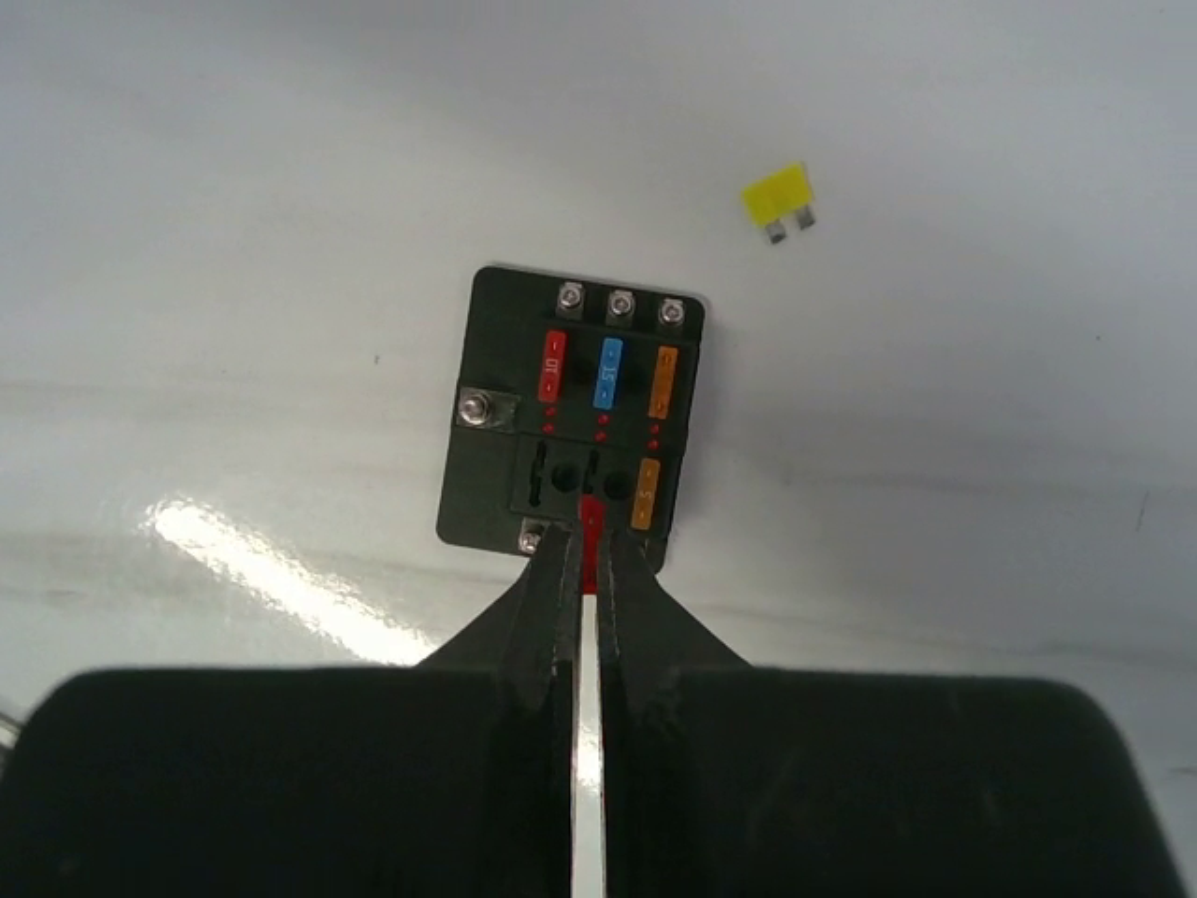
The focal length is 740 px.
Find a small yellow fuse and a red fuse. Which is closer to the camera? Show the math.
Small yellow fuse: at (782, 195), depth ≈ 22.1 cm
Red fuse: at (554, 341), depth ≈ 19.6 cm
Depths: 19.6 < 22.1
Answer: red fuse
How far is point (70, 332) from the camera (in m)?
0.23
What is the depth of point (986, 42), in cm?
21.7
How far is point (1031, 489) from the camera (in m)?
0.22
